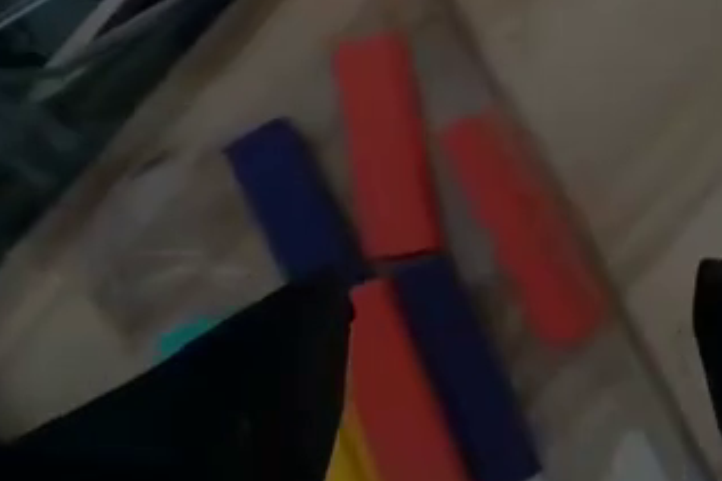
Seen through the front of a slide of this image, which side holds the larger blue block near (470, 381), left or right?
right
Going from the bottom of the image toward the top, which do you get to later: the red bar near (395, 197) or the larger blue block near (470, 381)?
the red bar
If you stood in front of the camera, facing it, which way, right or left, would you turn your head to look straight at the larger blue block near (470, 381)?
left
